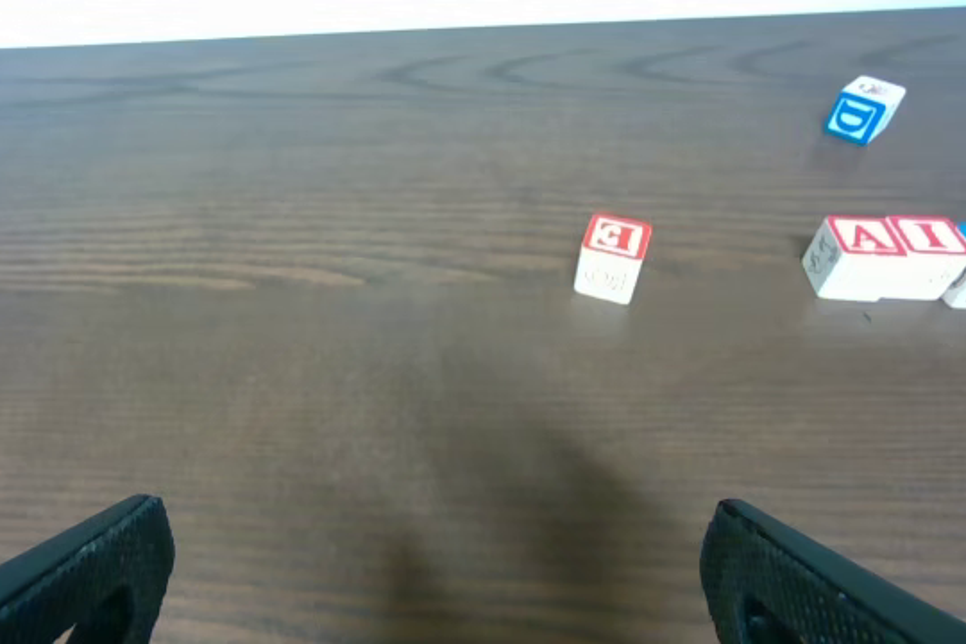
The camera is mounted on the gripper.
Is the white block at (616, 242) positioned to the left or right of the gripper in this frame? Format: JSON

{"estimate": "right"}

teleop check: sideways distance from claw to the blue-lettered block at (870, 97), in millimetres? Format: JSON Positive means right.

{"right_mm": 285}

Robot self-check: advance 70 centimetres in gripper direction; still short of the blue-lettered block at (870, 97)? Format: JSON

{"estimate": false}

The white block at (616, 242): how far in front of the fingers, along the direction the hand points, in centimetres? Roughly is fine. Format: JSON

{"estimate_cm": 20}

